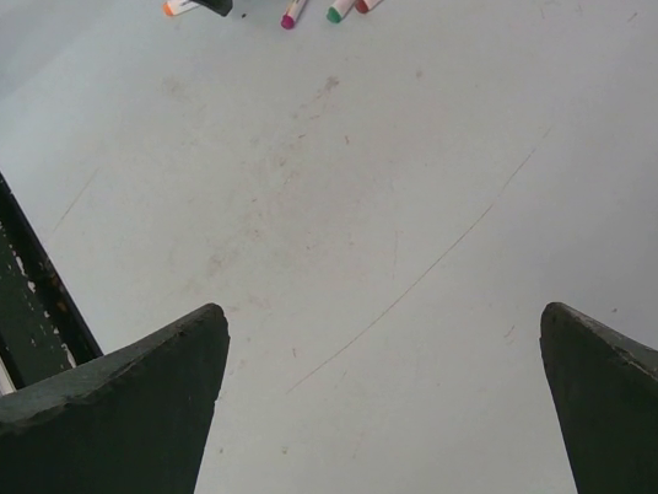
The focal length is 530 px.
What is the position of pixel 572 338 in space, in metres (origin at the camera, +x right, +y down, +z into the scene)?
(0.057, 0.022, 0.119)

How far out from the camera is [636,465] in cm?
8.7

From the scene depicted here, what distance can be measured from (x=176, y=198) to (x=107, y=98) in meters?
0.133

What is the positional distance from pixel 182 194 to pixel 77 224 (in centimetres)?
9.5

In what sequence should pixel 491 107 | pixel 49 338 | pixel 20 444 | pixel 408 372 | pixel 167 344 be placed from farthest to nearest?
pixel 49 338, pixel 491 107, pixel 408 372, pixel 167 344, pixel 20 444

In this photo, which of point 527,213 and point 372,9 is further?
point 372,9

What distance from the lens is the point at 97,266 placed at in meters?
0.438

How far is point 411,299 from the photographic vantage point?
13.95 inches

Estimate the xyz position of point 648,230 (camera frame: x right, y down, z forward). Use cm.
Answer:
(20.8, -1.1, 32.3)

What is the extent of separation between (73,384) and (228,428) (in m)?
0.285

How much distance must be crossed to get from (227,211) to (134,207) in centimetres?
8.4

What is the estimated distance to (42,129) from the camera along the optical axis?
50.4 cm

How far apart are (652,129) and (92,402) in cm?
38.0

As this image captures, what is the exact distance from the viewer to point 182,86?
0.473 m

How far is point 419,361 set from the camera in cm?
34.0

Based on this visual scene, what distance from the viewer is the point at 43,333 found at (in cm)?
42.9

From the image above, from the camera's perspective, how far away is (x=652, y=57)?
0.359 m

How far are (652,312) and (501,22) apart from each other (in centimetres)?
24.7

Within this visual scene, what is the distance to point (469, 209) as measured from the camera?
36.3 centimetres

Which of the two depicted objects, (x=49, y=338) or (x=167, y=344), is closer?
(x=167, y=344)

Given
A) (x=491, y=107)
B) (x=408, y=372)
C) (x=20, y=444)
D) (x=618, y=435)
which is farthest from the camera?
(x=491, y=107)

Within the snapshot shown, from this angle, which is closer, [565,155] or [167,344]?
[167,344]

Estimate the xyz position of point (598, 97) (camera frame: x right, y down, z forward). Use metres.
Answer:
(0.194, -0.108, 0.362)
